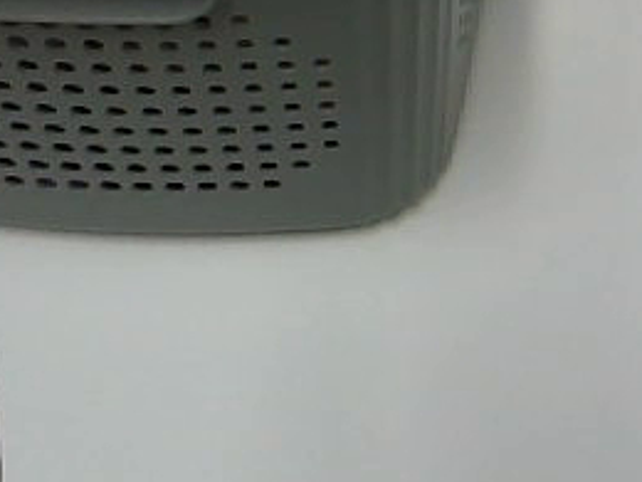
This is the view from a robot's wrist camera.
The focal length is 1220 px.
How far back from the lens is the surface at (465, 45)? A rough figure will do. Around 43 centimeters.
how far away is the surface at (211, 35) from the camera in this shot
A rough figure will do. I'd estimate 33 centimeters.
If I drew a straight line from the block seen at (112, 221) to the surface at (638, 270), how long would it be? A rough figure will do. I can't see the block here.
